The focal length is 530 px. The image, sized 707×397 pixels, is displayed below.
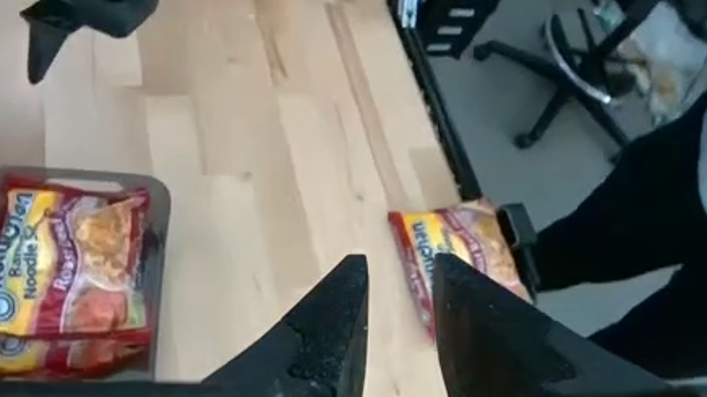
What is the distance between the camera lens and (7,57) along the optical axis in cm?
51.8

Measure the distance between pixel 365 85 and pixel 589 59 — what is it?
1653 mm

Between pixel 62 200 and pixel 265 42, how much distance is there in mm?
318

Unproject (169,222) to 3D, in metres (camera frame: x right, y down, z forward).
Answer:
(-0.175, 0.023, 0.497)

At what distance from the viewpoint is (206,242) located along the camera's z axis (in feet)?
1.641

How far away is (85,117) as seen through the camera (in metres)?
0.516

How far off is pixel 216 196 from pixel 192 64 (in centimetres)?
16.7

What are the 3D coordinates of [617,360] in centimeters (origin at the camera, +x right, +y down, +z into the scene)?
(3.2, 2.0, 6.4)

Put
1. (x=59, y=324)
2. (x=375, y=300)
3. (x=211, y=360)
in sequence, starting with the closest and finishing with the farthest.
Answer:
(x=59, y=324) → (x=211, y=360) → (x=375, y=300)

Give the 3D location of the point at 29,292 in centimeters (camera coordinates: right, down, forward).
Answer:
(-23.1, 6.7, 37.1)

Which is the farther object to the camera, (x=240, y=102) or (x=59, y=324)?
(x=240, y=102)

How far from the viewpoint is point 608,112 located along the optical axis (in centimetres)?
207.5

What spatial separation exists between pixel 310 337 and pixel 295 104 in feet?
1.819

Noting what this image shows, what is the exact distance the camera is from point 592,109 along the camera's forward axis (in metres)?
2.055

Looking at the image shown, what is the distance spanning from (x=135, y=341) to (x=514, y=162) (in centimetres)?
169.7

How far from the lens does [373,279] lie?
539 millimetres

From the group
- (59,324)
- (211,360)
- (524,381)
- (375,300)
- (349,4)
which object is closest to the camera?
(524,381)

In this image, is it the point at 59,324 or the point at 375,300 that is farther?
the point at 375,300

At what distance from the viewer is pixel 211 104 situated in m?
0.569

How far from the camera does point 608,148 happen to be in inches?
82.54

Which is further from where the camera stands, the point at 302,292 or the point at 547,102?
the point at 547,102

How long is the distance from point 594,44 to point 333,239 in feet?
6.193

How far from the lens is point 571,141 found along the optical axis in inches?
80.39
